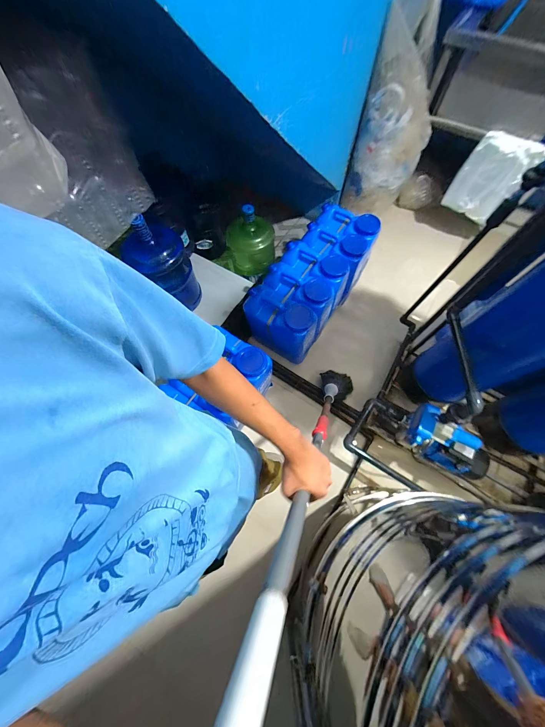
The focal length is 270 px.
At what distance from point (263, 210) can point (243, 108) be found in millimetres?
920

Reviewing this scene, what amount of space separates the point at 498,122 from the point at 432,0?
57.0 cm

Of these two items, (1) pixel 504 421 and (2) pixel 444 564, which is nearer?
(2) pixel 444 564

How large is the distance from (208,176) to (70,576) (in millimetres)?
1506

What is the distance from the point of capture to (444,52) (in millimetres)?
1134

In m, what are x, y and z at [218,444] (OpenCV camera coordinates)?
(-0.077, 0.114, 0.376)

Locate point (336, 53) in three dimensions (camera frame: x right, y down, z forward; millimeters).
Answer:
(222, -1076, 925)

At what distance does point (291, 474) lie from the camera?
1.455 feet

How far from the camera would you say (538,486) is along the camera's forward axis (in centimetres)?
115.4

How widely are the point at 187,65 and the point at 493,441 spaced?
1.725 meters

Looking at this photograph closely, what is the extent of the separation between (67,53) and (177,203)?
29.50 inches

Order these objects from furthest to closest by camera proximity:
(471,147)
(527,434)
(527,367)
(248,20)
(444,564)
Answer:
(471,147) → (527,434) → (527,367) → (248,20) → (444,564)

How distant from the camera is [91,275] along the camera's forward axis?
157 millimetres

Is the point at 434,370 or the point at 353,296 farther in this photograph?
the point at 353,296

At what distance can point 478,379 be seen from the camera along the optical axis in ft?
3.074

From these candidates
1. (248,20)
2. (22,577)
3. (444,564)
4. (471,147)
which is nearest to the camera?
(22,577)

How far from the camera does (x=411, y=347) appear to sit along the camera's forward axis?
134.1 centimetres

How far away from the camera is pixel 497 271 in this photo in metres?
0.815

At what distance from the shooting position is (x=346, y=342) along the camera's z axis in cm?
157.1

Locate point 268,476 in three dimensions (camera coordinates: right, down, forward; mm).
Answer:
(-10, 256, 603)

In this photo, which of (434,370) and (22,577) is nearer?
(22,577)

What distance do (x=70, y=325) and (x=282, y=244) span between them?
1.820 metres

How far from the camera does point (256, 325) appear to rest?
47.26 inches
